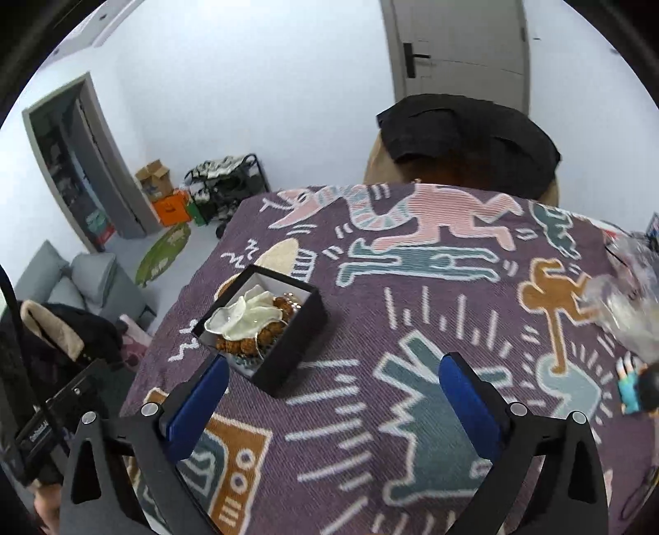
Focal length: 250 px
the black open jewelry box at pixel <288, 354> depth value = 0.243 m
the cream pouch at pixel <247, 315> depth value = 0.248 m
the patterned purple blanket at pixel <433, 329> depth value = 0.263 m
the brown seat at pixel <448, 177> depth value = 0.535 m
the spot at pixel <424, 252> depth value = 0.342 m
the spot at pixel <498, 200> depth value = 0.352 m
